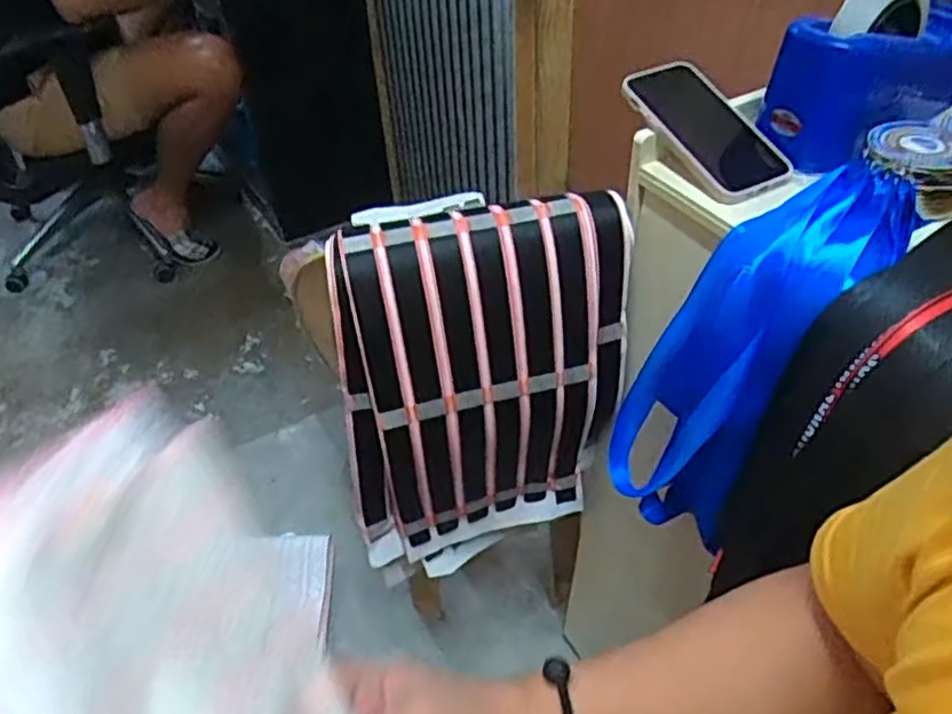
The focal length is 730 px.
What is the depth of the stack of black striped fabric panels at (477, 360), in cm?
73.5
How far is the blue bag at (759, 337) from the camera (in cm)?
59.1
